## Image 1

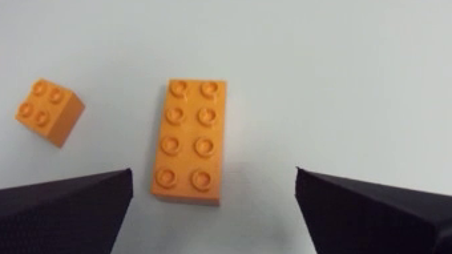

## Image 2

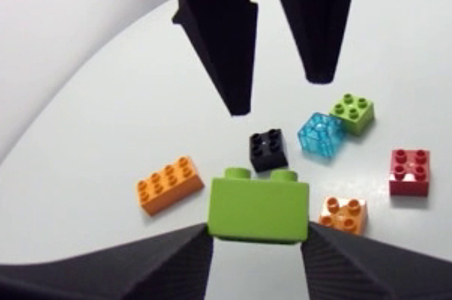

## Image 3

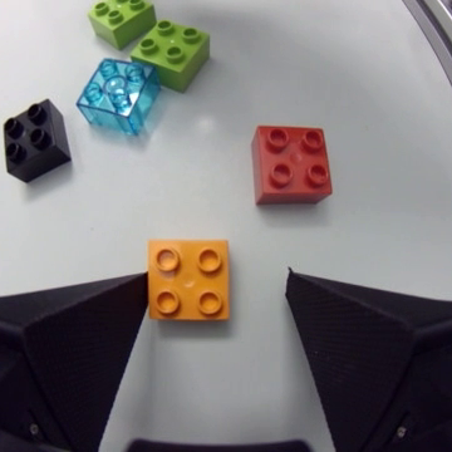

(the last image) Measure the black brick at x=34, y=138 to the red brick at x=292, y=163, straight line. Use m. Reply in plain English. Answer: A straight line from the black brick at x=34, y=138 to the red brick at x=292, y=163 would be 0.12 m long.
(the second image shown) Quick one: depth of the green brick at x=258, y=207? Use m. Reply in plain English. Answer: The camera sees the green brick at x=258, y=207 at a depth of 0.11 m.
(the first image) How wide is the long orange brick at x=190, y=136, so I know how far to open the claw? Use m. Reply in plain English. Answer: The width across the long orange brick at x=190, y=136 works out to 0.03 m.
